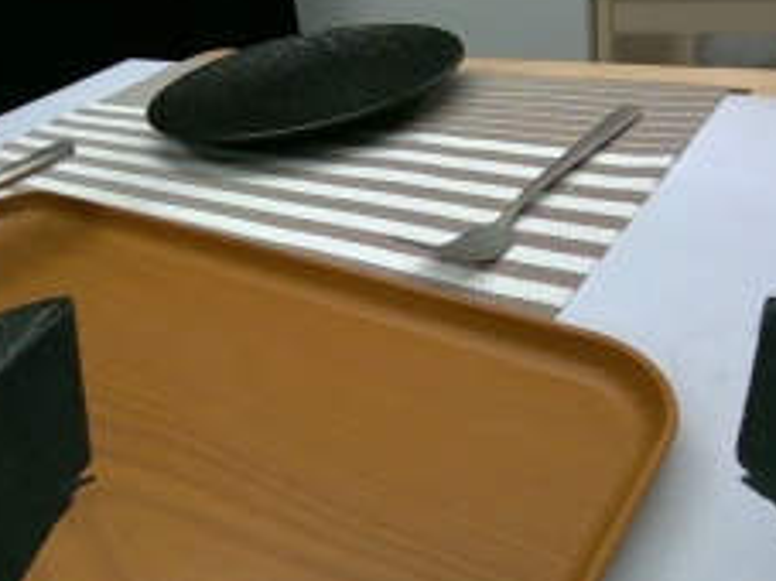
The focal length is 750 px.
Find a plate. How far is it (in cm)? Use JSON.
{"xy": [302, 83], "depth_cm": 51.2}
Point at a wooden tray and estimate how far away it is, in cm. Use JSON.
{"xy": [377, 446], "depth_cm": 21.8}
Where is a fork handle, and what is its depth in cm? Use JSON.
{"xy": [620, 121], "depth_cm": 37.9}
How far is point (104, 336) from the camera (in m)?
0.29
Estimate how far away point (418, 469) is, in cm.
20.8
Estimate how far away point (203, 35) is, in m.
1.49
